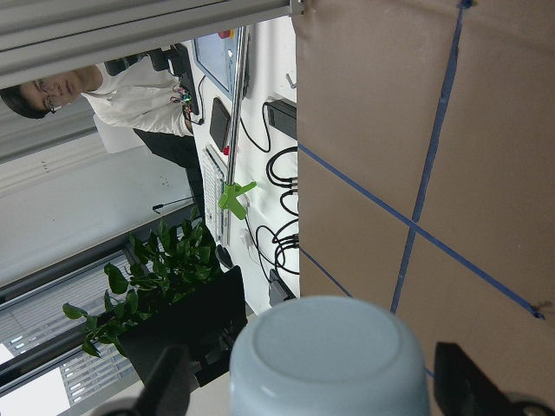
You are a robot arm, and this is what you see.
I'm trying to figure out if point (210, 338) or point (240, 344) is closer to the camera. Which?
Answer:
point (240, 344)
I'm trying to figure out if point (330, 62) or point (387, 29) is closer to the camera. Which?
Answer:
point (387, 29)
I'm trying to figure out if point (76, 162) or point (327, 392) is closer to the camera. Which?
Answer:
point (327, 392)
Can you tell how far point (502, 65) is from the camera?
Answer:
approximately 0.330 metres
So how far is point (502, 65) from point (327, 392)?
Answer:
approximately 0.330 metres
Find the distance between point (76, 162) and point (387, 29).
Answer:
approximately 3.475 metres
